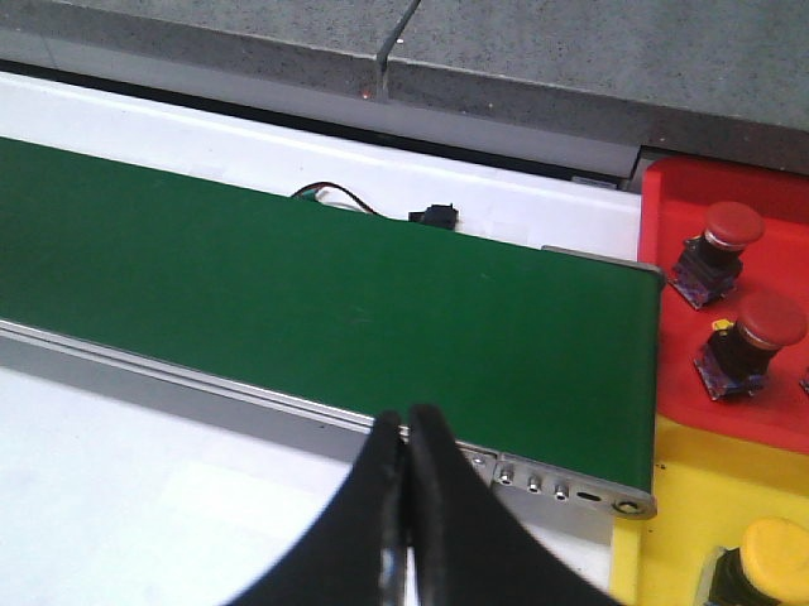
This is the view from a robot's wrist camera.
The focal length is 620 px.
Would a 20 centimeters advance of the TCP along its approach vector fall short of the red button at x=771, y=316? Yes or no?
Yes.

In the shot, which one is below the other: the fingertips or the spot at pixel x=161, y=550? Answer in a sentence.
In the shot, the spot at pixel x=161, y=550 is below the fingertips.

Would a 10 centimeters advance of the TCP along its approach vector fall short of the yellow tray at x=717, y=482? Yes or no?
Yes.

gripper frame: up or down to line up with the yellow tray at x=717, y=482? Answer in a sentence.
To aim directly at the yellow tray at x=717, y=482, the end effector must shift, in its own frame, down.

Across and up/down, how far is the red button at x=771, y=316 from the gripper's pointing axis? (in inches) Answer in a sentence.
In the gripper's frame, pointing the fingers straight at the red button at x=771, y=316 calls for a shift of 8.3 inches right and 2.8 inches down.

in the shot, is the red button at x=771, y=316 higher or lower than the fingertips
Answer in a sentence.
In the shot, the red button at x=771, y=316 appears higher than the fingertips.

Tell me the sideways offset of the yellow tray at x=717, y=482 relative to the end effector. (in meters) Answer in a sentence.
Taken left-right from the claw, the yellow tray at x=717, y=482 is located 0.186 meters right.

